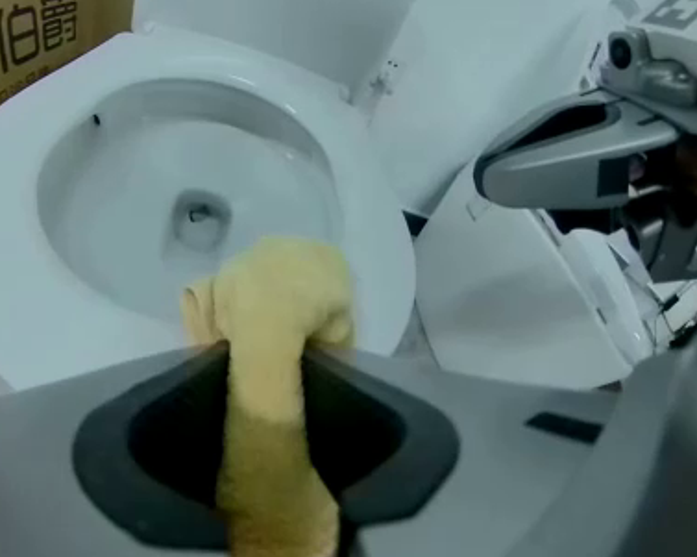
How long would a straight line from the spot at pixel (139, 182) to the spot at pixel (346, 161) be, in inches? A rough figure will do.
11 inches.
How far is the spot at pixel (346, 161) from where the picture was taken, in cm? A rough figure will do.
28 centimeters.
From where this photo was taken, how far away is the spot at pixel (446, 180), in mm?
895 millimeters.
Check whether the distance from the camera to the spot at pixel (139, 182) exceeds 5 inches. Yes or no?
Yes.
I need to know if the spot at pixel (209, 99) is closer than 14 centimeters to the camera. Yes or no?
No.
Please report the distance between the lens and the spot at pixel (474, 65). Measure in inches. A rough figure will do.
23 inches.
